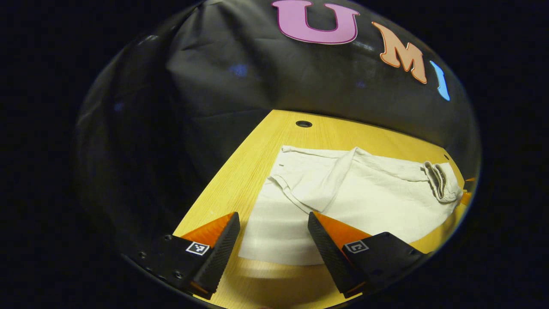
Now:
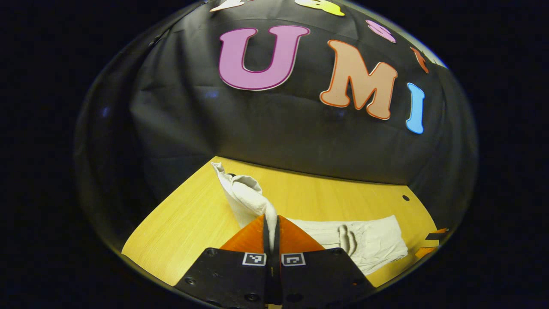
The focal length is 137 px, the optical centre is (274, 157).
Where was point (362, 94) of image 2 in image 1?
[406, 61]
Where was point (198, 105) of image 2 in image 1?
[261, 54]
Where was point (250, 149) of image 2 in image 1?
[319, 100]
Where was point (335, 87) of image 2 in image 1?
[388, 52]
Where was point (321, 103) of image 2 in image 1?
[381, 61]
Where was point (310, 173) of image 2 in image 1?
[374, 126]
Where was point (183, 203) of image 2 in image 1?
[269, 152]
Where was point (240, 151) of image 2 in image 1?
[309, 102]
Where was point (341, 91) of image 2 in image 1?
[393, 55]
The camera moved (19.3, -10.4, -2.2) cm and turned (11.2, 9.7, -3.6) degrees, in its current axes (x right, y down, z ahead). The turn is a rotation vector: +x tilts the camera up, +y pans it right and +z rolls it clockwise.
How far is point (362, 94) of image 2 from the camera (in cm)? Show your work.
In image 1: (406, 61)
Lens distortion: too large to triangulate
Estimated depth: about 36.4 cm
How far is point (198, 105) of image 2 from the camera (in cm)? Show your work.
In image 1: (261, 54)
Lens distortion: too large to triangulate
Estimated depth: about 41.4 cm
